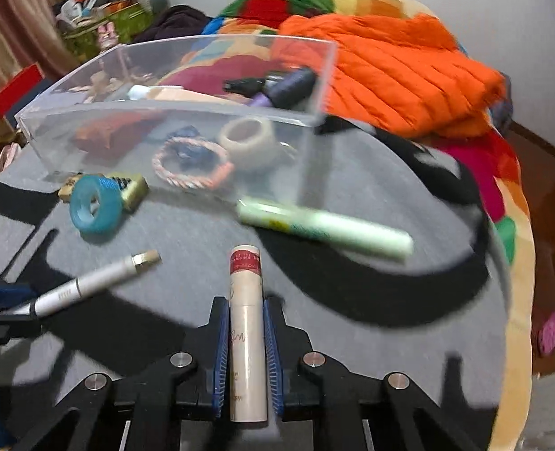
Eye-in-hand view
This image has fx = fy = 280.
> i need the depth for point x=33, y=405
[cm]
8.4 cm
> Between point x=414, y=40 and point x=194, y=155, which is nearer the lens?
point x=194, y=155
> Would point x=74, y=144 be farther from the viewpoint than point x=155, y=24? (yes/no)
no
